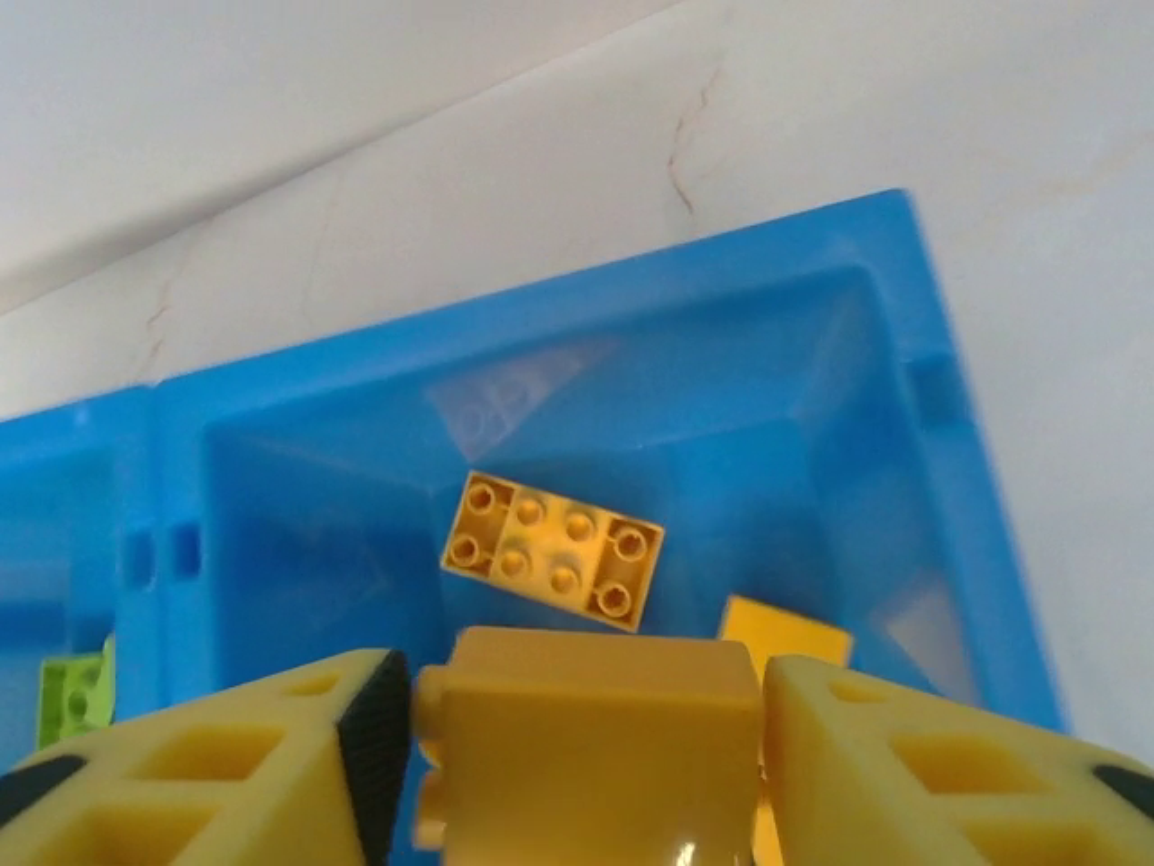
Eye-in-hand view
Estimate the true distance between the studded orange-yellow brick near column 550, row 551 and the orange-yellow lego near column 586, row 742.
(A) 128mm
(B) 69mm
(A) 128mm

Would you mind estimating how wide the studded orange-yellow brick is?
(A) 99mm
(B) 18mm
(C) 56mm
(D) 32mm
(D) 32mm

Estimate the actual length of the studded orange-yellow brick.
(A) 125mm
(B) 247mm
(C) 32mm
(D) 63mm
(D) 63mm

Depth reading at the orange-yellow lego?
(A) 84mm
(B) 21mm
(C) 33mm
(D) 53mm
(A) 84mm

